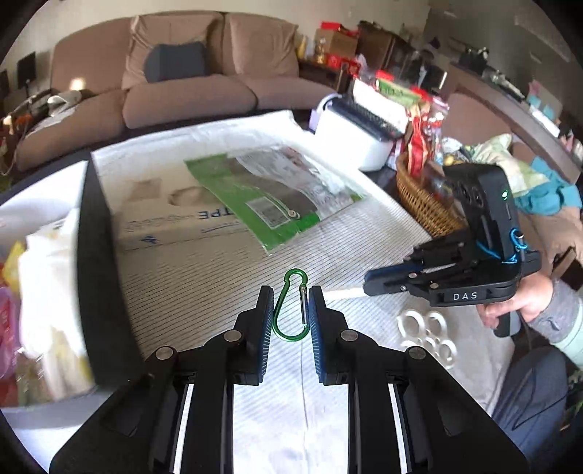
Which is nearer to the camera, would you say: the spot at <112, 208> or the striped white tablecloth at <204, 292>? -> The striped white tablecloth at <204, 292>
I want the one farther from the camera, the green food packet at <273, 197> or the white container at <357, 135>. -> The white container
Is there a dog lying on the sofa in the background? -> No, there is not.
I need to know which of the spot at <171, 222> and the spot at <98, 274> is farther from the camera. -> The spot at <171, 222>
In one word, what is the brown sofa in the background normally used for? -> Sitting
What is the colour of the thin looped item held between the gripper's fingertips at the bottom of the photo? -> Green
